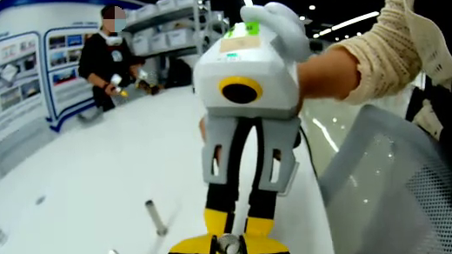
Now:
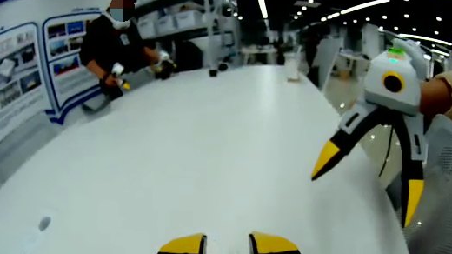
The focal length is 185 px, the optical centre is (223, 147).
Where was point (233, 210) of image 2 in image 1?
[176, 187]
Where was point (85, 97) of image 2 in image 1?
[80, 109]
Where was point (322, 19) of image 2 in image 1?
[315, 36]
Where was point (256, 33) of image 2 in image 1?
hidden
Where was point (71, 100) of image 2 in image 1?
[68, 110]
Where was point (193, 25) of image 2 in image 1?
[184, 43]
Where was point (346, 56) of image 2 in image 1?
hidden
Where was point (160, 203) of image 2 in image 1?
[127, 183]
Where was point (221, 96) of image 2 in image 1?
[196, 110]
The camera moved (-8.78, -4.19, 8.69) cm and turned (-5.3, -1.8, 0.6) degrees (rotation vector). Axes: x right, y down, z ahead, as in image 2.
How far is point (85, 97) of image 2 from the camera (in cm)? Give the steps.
In image 1: (80, 109)
Lens distortion: too large to triangulate
Depth by eye: about 172.5 cm
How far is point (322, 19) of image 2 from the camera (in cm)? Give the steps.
In image 1: (315, 36)
Lens distortion: too large to triangulate
Depth by eye: about 439.1 cm
